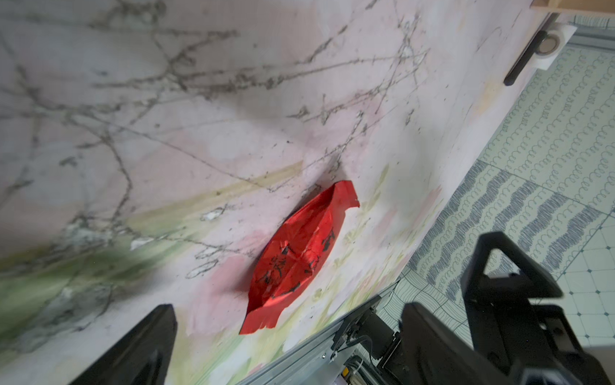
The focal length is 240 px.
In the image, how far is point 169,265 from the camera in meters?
0.099

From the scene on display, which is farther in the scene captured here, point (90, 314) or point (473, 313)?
point (473, 313)

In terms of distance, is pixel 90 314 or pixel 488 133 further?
pixel 488 133

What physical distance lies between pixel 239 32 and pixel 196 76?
19 millimetres

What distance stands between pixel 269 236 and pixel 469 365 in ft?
0.325

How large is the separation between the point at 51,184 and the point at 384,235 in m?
0.344

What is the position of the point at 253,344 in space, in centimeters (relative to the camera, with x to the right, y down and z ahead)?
(-4.6, 11.9, 20.8)

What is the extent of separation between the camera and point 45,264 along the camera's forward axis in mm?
65

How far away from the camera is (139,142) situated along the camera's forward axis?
6.7cm

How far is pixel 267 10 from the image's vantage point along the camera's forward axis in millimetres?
75

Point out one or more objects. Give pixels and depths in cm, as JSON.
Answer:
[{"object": "tea bag", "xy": [299, 257], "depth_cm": 14.1}]

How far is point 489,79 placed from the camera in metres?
0.331

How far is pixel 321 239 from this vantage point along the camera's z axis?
0.487ft

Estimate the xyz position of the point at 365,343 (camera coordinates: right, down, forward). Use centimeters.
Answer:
(11.2, 27.5, 50.6)

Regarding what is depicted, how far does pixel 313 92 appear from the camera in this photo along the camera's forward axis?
4.28 inches

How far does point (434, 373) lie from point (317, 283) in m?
0.165

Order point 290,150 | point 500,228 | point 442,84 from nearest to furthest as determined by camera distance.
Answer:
1. point 290,150
2. point 442,84
3. point 500,228

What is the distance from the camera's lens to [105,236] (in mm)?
74
